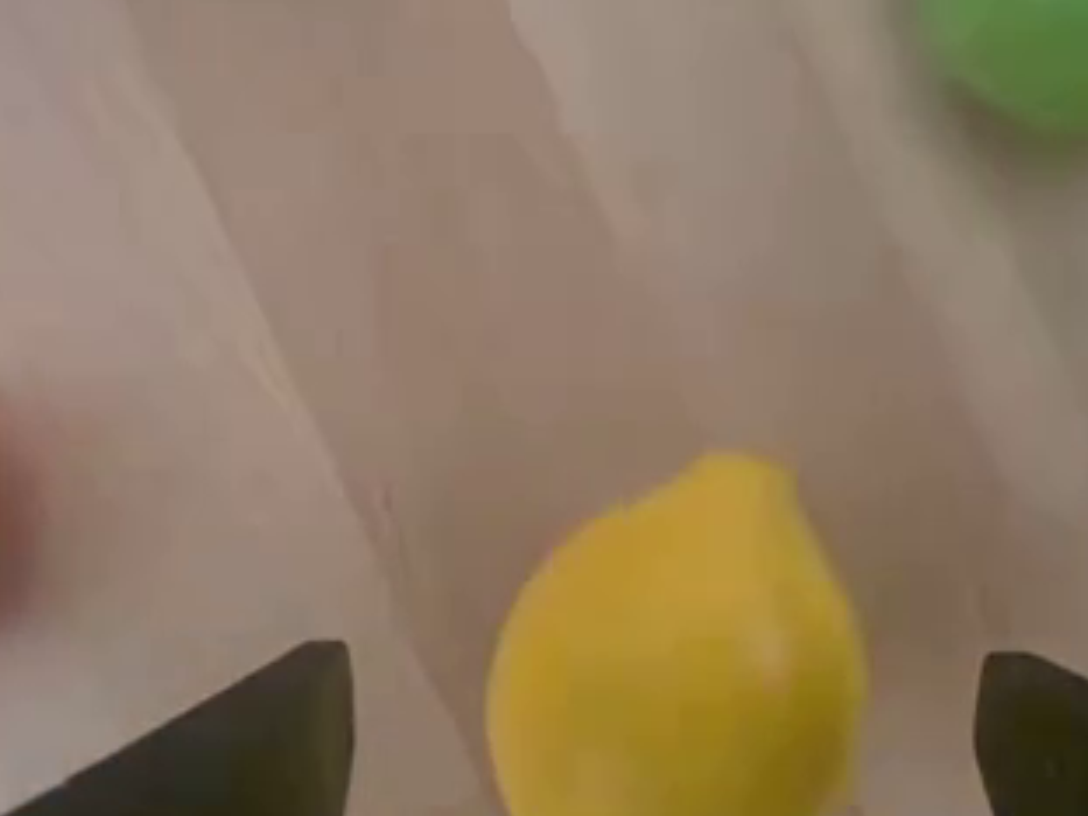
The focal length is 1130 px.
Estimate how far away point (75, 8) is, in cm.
15.5
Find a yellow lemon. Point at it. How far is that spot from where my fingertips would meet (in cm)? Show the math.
Where the fingertips would meet: at (672, 721), depth ≈ 10.9 cm
Yellow lemon: at (680, 677), depth ≈ 11.5 cm
Ahead = object depth - fingertip depth = 11.5 - 10.9 = 0.6 cm
Right of the fingertips ≈ 0.1 cm
Down from the fingertips ≈ -0.3 cm
Straight-line distance = √(ahead² + right² + down²) = √(0.6² + 0.1² + (-0.3)²) = 0.7 cm
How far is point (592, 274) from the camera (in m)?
0.149
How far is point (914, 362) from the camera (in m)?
0.144
